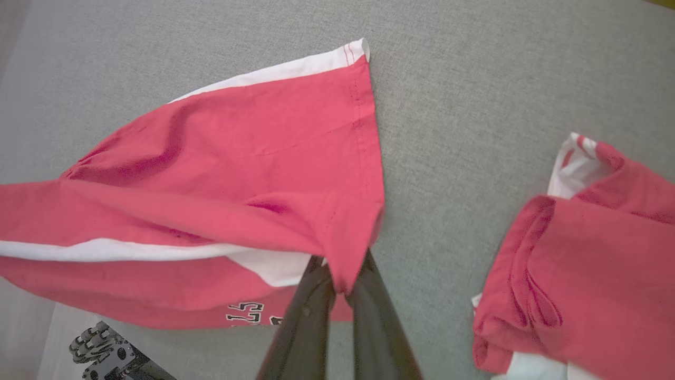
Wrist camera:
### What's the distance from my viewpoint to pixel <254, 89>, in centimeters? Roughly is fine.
approximately 23 cm

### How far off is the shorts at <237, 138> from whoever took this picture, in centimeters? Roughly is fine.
approximately 23 cm

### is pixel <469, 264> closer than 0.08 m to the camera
no

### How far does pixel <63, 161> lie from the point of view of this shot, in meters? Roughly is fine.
approximately 0.30 m

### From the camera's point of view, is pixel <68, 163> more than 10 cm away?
yes

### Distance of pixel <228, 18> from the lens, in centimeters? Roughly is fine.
approximately 25 cm

